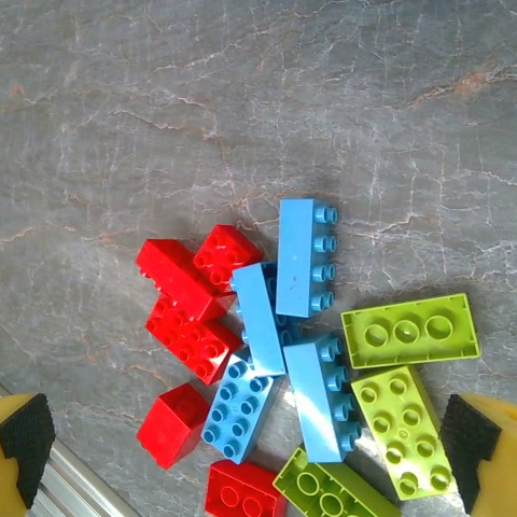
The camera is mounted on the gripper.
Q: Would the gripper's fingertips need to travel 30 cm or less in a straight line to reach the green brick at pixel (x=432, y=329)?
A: yes
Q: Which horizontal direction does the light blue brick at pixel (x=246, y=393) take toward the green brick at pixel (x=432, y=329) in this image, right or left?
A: right
